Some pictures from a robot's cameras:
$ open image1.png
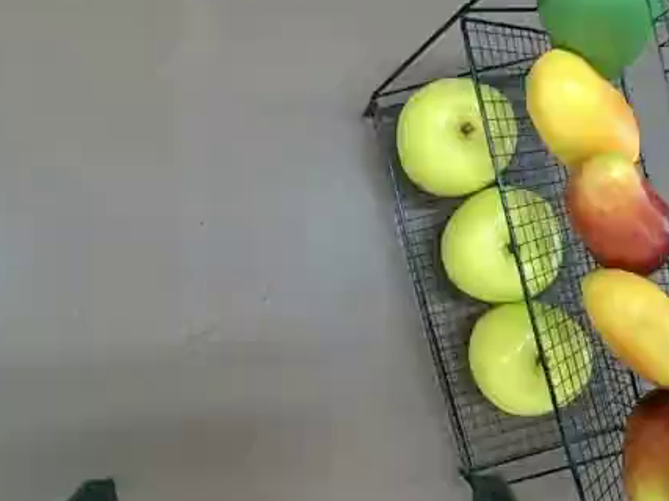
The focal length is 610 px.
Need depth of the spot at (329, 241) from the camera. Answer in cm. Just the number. 63.8
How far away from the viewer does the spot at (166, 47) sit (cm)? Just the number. 63.7
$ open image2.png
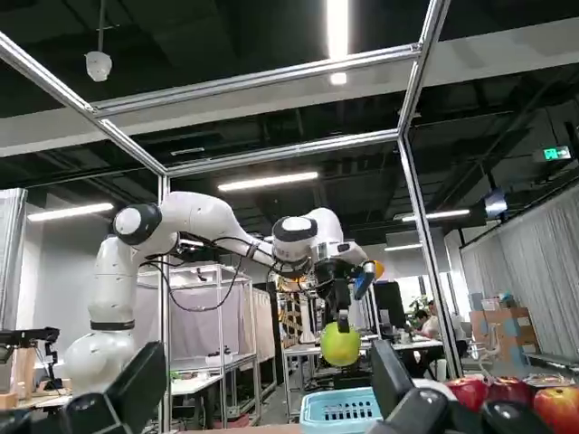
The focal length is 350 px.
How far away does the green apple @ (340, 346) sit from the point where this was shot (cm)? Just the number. 74.2
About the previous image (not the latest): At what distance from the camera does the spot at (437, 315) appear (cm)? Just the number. 63.8
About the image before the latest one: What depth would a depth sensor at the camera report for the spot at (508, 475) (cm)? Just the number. 63.4
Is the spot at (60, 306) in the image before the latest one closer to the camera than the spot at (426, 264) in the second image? Yes.
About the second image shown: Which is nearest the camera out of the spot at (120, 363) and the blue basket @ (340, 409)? spot at (120, 363)
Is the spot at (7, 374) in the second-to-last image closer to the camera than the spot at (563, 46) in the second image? Yes.
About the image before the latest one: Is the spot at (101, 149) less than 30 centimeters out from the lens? No.
